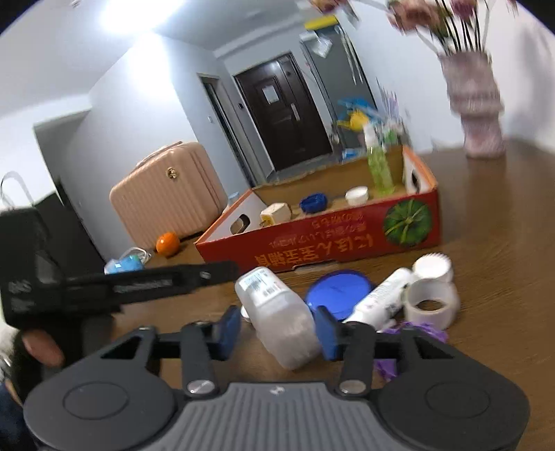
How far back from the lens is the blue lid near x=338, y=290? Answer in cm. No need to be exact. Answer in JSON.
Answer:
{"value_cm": 26}
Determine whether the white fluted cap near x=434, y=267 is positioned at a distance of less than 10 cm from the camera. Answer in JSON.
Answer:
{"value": false}
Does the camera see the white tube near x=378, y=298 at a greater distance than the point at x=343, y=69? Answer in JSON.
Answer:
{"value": false}
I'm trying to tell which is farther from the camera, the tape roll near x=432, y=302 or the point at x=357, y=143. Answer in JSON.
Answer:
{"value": "point at x=357, y=143"}
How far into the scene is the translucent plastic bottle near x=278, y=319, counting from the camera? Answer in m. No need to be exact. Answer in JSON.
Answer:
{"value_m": 0.19}
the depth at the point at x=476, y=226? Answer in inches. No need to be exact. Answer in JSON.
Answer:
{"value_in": 10}
